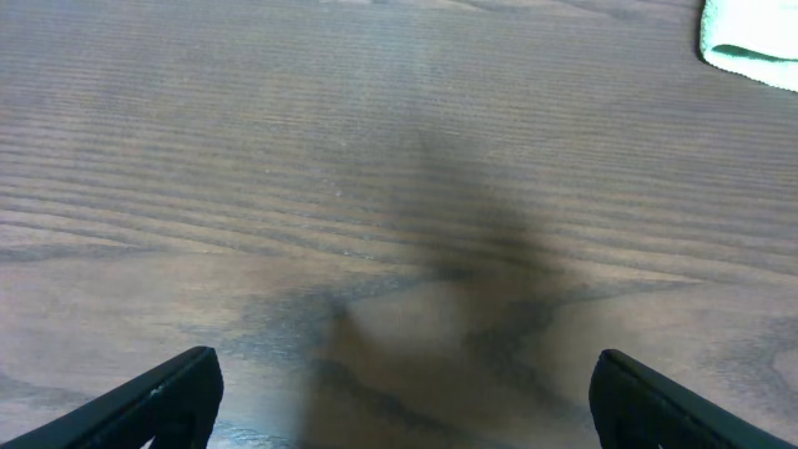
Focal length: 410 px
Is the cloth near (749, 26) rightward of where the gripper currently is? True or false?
true

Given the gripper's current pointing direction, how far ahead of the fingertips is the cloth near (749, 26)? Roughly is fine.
Something like 0.21 m.

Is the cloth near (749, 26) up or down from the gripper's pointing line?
You'd move up.

